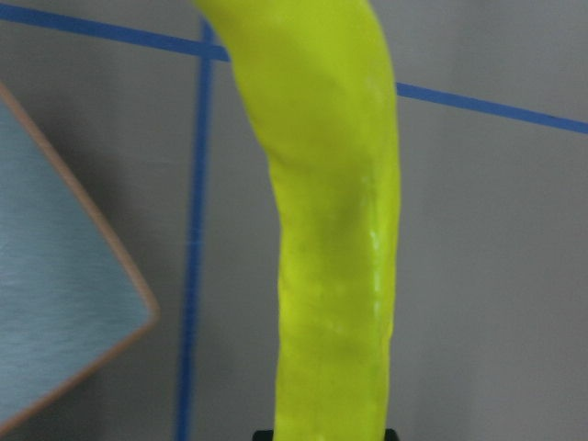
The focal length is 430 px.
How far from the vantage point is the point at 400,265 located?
361mm

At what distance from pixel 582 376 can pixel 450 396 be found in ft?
0.504

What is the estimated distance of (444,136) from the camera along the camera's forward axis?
36.5 cm

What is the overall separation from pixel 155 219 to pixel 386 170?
0.223m

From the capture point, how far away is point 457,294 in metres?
0.379

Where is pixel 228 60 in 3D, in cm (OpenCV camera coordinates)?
(-4.8, -11.9, 31.2)

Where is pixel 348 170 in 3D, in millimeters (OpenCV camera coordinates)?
(15, -14, 116)

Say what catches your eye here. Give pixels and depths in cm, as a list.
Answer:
- plate [55,303]: 24.6 cm
- banana [335,229]: 12.1 cm

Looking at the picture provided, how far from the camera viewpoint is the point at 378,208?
12.1cm

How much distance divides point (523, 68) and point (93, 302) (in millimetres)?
397

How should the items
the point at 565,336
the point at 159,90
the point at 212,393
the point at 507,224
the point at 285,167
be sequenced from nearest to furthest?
the point at 285,167
the point at 159,90
the point at 212,393
the point at 507,224
the point at 565,336

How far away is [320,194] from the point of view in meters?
0.119

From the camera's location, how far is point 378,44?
0.112 metres

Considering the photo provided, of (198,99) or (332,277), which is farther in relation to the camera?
(198,99)

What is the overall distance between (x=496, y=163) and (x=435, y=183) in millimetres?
65

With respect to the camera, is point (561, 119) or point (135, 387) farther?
point (561, 119)

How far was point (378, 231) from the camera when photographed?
0.401ft

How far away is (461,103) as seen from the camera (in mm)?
368
